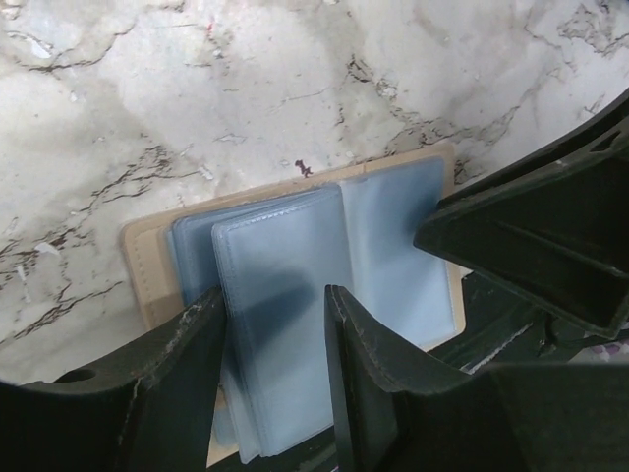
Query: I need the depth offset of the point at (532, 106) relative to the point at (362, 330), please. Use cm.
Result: about 14.8 cm
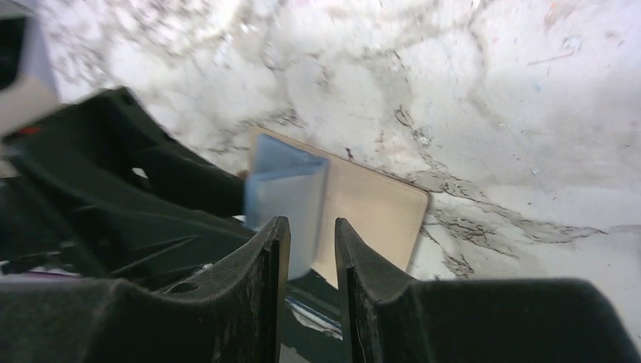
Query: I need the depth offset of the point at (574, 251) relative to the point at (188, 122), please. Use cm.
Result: about -17.6 cm
